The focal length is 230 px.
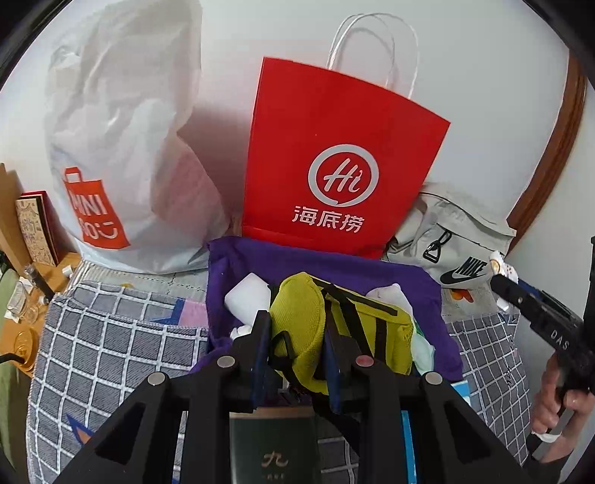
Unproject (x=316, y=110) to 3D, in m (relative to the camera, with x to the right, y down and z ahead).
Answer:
(0.020, -0.134, 0.208)

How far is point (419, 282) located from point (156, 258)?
39.4 centimetres

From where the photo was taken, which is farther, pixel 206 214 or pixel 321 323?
pixel 206 214

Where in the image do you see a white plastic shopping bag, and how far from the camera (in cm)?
(121, 148), 13.6 cm

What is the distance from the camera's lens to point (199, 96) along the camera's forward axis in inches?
10.70

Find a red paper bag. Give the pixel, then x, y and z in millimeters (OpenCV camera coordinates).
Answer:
[335, 163], at (43, -89, 249)

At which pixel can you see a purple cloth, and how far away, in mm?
(237, 257), 296 mm

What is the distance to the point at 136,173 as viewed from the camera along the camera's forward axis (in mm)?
153

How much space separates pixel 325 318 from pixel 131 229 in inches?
7.95

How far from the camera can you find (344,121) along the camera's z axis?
0.709 ft

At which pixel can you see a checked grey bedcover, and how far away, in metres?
[109, 336], 0.194 metres

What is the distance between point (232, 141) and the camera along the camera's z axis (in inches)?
12.78

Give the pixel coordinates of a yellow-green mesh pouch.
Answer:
(301,329)

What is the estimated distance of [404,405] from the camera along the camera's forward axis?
0.059 metres

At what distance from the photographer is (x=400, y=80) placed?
274mm

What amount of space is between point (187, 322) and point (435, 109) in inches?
19.79

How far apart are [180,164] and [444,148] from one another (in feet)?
1.436

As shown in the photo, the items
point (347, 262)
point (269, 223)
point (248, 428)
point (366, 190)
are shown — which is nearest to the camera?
point (248, 428)

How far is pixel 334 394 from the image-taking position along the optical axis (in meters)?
0.066

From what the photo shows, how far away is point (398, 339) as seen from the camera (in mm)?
134

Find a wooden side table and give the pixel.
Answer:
(58, 277)

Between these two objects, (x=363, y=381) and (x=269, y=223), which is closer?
(x=363, y=381)

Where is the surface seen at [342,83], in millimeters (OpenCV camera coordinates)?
(45, -159, 188)
